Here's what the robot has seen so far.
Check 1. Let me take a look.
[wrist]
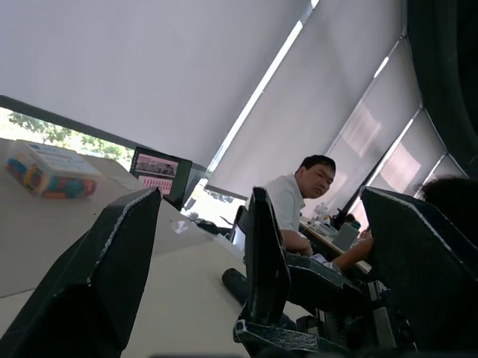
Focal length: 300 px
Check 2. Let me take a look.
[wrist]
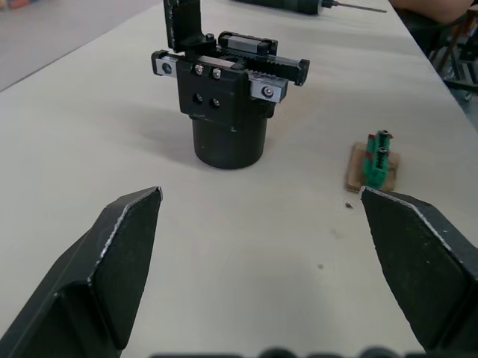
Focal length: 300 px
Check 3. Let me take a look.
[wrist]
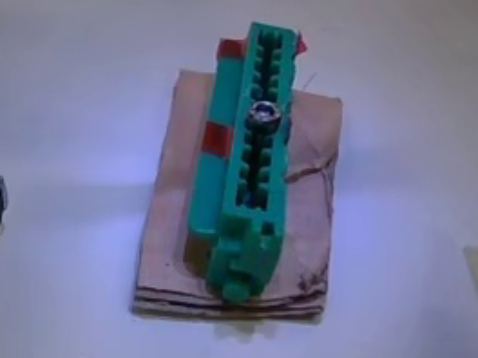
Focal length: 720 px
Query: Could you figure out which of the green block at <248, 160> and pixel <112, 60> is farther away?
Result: pixel <112, 60>
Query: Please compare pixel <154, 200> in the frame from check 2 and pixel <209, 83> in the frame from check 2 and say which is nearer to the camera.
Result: pixel <154, 200> in the frame from check 2
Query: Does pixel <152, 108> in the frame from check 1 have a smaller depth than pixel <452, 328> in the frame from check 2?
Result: no
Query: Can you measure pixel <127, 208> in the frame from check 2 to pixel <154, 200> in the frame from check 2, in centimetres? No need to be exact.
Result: 2cm
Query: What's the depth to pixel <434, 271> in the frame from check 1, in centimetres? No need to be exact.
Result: 7cm
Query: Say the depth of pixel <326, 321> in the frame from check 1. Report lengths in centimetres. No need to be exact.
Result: 17cm
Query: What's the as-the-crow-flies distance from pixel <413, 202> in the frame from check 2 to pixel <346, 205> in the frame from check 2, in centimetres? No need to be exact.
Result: 9cm
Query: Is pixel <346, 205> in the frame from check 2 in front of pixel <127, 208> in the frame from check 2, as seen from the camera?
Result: no
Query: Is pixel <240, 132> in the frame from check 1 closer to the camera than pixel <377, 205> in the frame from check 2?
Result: no
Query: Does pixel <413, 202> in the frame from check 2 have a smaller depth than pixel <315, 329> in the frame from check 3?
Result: yes
